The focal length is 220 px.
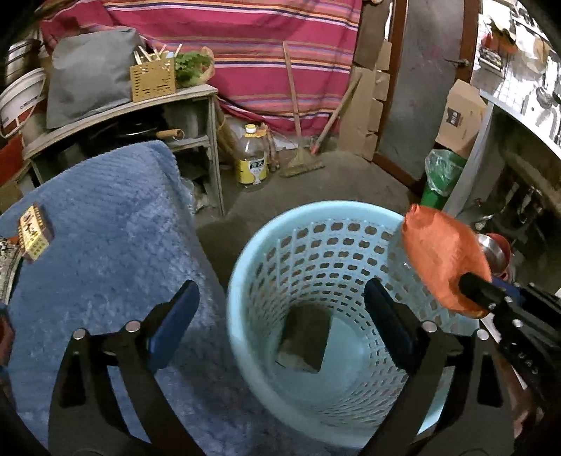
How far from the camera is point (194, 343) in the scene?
0.12 metres

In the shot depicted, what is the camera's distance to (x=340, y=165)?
1406mm

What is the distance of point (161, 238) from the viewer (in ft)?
0.61

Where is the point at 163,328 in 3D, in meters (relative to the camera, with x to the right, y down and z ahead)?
(-0.044, 0.039, 0.065)

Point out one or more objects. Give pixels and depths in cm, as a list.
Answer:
- striped cloth [245,46]: 83.0 cm
- blue towel [112,225]: 18.7 cm
- oil bottle [252,158]: 101.0 cm
- green bin [440,175]: 70.8 cm
- basket [245,281]: 16.2 cm
- broom [305,161]: 128.9 cm

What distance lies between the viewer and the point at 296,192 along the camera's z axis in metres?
1.13

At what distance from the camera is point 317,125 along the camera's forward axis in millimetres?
1341

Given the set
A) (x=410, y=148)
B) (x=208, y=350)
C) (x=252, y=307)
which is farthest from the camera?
(x=410, y=148)

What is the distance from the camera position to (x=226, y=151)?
1.03m

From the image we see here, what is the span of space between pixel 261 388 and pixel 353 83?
1645mm

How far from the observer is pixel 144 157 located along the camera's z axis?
1.010 feet

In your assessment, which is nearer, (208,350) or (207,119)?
(208,350)

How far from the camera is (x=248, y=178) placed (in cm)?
105.0

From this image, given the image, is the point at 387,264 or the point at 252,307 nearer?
the point at 252,307

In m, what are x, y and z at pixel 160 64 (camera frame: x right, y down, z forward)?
(-0.380, -0.504, 0.468)

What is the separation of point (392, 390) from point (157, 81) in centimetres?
89.6

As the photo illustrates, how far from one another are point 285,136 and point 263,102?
10.57 inches
